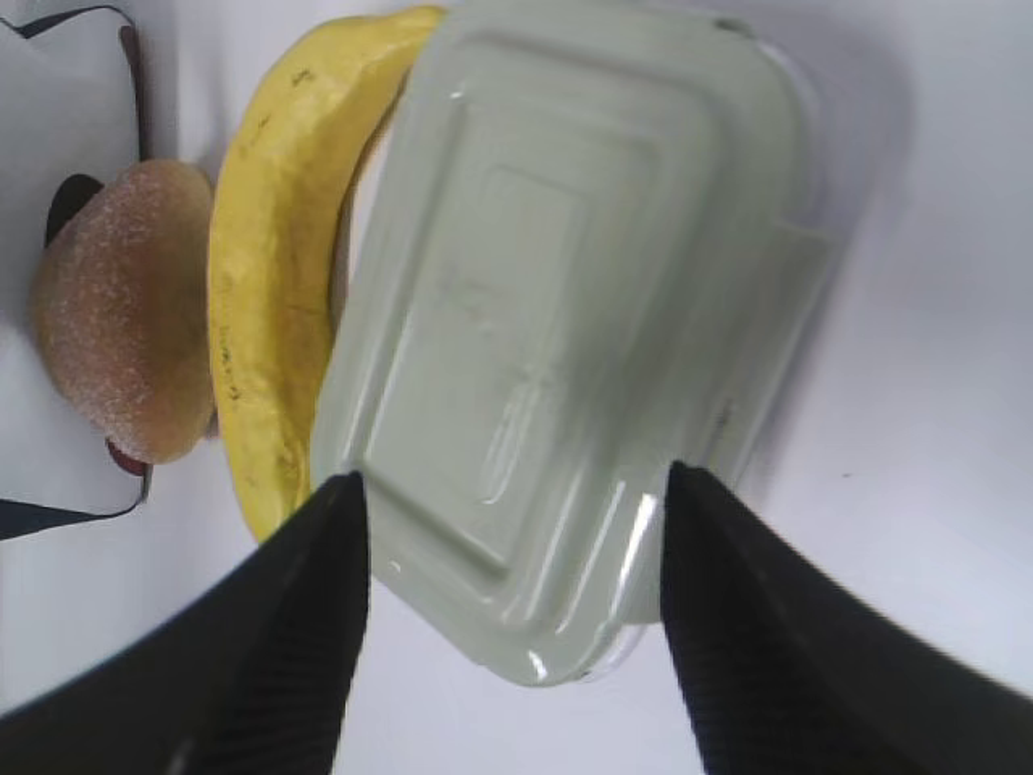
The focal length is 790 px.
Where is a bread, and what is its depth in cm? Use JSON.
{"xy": [121, 307], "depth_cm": 28.2}
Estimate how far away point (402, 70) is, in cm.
25.4
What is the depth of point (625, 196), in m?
0.15
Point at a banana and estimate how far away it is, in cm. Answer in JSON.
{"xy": [273, 291], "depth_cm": 26.9}
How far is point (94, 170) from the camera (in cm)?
33.2
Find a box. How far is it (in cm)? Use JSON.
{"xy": [565, 323], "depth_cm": 16.4}
